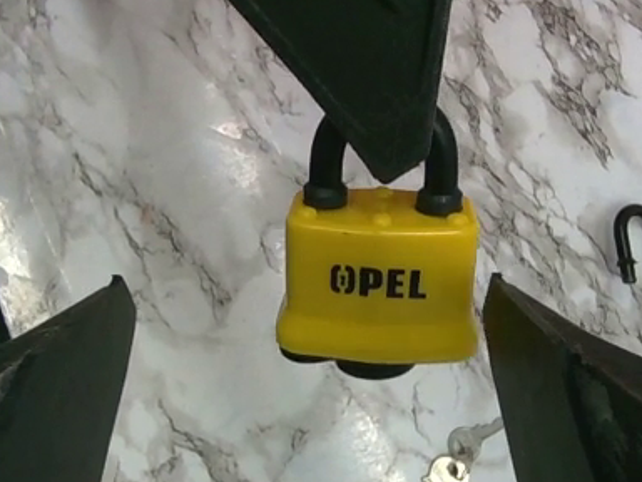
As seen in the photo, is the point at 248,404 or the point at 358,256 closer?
the point at 358,256

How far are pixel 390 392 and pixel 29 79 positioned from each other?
282 millimetres

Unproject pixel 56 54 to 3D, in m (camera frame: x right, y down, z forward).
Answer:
(-0.160, -0.113, 0.394)

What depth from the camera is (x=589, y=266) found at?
41.4 centimetres

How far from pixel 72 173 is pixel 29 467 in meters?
0.308

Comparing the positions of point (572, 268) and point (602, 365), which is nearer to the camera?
point (602, 365)

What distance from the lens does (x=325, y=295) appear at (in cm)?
15.0

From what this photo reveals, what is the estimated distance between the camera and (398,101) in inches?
5.24

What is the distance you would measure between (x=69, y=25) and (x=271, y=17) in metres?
0.321

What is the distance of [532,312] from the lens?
12.1 cm

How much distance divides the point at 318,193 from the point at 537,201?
303 millimetres

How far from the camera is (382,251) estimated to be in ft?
0.470

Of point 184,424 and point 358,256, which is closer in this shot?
point 358,256

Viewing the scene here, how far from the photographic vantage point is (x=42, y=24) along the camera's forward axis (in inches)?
15.59

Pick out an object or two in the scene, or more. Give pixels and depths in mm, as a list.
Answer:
- yellow padlock [380,285]: 146 mm

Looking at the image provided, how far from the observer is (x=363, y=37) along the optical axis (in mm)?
128

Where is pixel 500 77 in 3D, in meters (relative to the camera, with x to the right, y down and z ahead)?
(0.119, -0.108, 0.429)

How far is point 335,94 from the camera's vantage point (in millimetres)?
133
